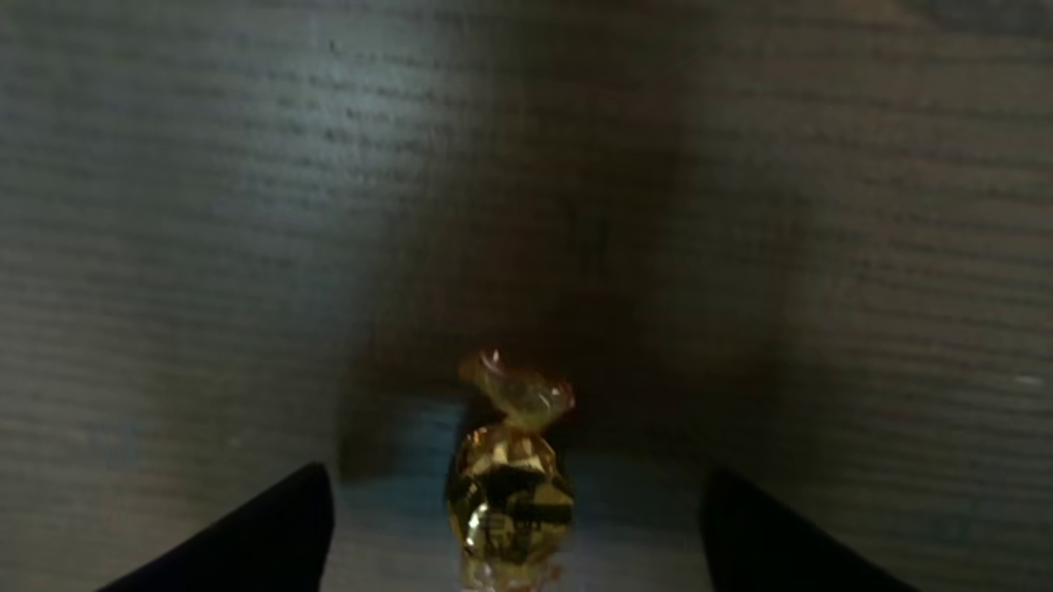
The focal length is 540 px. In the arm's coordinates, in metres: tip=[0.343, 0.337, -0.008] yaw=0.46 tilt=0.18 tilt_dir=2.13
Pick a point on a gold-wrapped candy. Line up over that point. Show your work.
Gold-wrapped candy: at (510, 494)
Where the gripper would land: (524, 466)
Gap right in the picture ≈ -0.002 m
Gap up in the picture ≈ 0.002 m
Picture right, in the arm's axes = (cos(yaw), sin(yaw)) = (cos(0.46), sin(0.46)) = (0.896, 0.444)
Picture up, in the arm's axes = (-sin(yaw), cos(yaw)) = (-0.444, 0.896)
Move = gap right × picture right + gap up × picture up = -0.002 × (0.896, 0.444) + 0.002 × (-0.444, 0.896) = (-0.003, 0.001) m
New position = tip + move = (0.343, 0.337) + (-0.003, 0.001) = (0.340, 0.338) m
Distance to move = √((-0.003)² + 0.001²) = 0.003 m
Lined up to begin with (within 0.02 m)? 0.003 < 0.02, so yes
